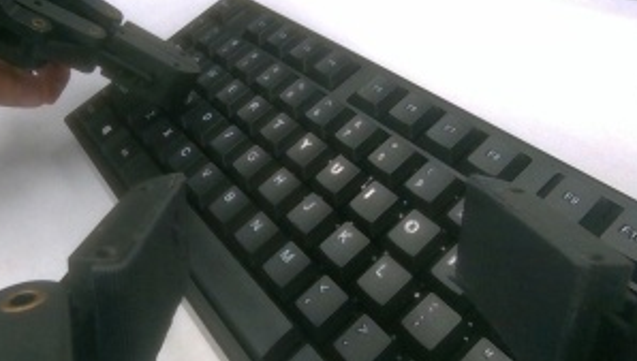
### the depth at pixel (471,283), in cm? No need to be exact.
9

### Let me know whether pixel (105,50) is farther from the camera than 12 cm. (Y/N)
Y.

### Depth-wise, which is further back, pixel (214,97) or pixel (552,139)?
pixel (214,97)

